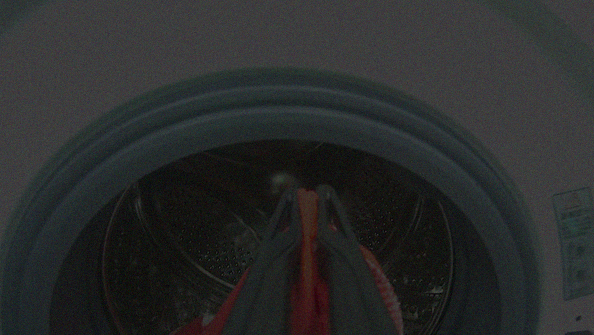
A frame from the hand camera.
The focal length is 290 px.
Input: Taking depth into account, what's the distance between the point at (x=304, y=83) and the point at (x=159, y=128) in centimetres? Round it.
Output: about 7 cm
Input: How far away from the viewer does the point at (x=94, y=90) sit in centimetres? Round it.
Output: about 14 cm
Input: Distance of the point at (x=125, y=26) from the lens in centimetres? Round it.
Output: about 13 cm
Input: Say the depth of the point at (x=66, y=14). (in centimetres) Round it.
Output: about 13 cm
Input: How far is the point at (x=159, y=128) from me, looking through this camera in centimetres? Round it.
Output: about 15 cm
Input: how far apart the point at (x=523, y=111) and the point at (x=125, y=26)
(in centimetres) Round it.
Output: about 20 cm
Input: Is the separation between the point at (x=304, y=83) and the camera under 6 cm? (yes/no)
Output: no
